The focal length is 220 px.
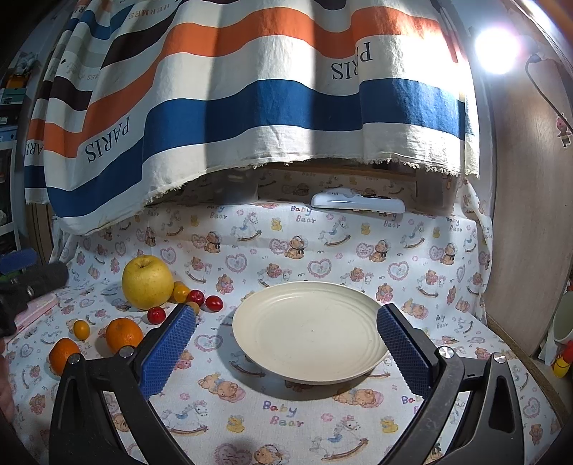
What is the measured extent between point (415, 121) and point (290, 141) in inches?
6.32

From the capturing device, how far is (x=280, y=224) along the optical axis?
0.320m

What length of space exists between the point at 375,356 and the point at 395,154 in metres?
0.238

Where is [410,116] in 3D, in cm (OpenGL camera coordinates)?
(15.2, 15.2, -20.5)

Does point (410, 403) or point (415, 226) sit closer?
point (410, 403)

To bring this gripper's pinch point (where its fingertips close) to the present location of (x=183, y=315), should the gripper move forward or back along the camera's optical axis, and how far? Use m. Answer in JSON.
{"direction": "back", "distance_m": 0.037}

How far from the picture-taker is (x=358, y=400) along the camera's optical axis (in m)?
0.158

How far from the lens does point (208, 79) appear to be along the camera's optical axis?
0.771ft

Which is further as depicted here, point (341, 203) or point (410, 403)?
point (341, 203)

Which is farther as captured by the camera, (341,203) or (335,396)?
(341,203)

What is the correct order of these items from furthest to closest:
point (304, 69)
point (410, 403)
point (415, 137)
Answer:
point (304, 69), point (415, 137), point (410, 403)

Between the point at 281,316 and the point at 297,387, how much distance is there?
116mm

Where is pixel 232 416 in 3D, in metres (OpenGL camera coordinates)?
(-0.047, -0.152, -0.141)

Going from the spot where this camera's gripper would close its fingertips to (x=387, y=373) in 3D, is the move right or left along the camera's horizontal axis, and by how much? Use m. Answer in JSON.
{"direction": "right", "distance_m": 0.107}

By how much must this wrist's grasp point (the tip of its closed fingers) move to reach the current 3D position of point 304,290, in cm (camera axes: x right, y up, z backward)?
(2.7, -4.0, -20.6)

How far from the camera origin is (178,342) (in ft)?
0.276

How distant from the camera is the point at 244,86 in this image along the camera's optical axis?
0.756 ft

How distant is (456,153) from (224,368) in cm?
39.0

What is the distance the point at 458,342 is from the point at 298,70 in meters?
0.449

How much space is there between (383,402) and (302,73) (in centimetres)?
39.3

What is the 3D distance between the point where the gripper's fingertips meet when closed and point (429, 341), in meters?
0.083

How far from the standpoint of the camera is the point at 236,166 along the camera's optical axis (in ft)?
0.921

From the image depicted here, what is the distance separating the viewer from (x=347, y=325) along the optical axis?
0.267 m

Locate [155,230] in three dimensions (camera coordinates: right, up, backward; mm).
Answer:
(-231, 18, -340)

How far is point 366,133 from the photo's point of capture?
0.831ft

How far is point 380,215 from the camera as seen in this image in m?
0.304

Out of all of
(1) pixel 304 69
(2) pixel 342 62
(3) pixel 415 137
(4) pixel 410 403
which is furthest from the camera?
(2) pixel 342 62
